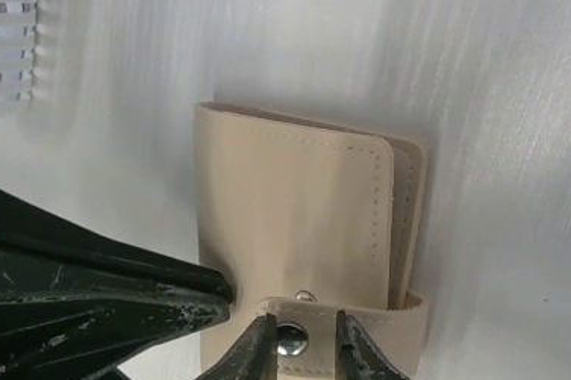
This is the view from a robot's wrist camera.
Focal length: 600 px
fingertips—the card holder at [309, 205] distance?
35 mm
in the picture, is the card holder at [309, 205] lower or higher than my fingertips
higher
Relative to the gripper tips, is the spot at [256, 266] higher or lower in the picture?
higher
